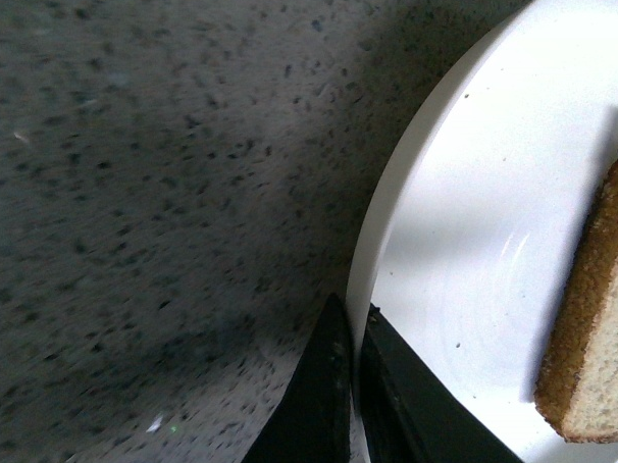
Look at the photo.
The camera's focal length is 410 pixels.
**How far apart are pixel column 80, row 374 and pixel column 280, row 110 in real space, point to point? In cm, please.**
Just about 7.2 centimeters.

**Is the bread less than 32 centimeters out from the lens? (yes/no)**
Yes.

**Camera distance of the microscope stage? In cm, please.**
I can't tell, because I don't see any microscope stage.

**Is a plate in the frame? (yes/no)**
Yes.

